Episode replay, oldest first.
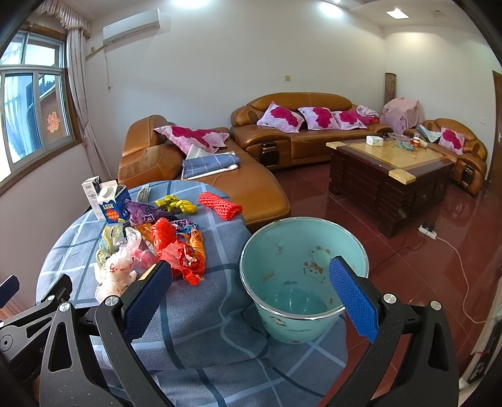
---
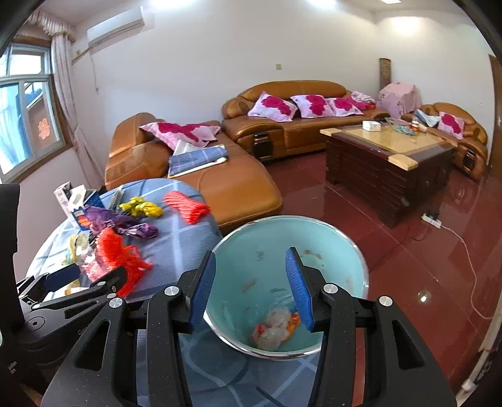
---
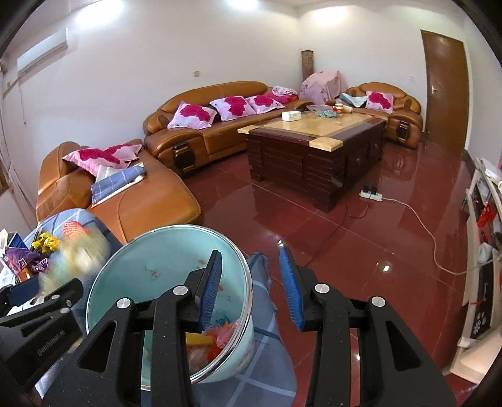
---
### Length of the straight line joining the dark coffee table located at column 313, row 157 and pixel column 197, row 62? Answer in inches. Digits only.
96.6

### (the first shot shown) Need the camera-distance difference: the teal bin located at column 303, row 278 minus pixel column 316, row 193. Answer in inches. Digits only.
-46.4

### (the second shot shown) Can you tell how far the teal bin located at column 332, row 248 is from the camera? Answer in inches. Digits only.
11.2

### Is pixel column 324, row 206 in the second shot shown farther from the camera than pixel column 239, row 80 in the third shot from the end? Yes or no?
no

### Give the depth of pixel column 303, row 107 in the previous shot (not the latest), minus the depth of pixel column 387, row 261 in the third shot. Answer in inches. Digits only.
52.0

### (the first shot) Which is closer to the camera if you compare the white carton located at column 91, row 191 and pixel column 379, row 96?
white carton located at column 91, row 191

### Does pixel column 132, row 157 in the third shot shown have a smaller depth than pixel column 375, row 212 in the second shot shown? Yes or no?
no

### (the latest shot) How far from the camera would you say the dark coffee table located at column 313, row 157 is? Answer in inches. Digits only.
40.1

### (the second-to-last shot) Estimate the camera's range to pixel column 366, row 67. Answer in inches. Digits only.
102.8

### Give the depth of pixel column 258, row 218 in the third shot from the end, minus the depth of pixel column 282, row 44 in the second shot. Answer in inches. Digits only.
-47.0

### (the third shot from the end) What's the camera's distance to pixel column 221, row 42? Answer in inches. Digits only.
77.1

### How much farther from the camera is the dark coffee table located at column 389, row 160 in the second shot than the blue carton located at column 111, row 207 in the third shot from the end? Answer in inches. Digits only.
15.6

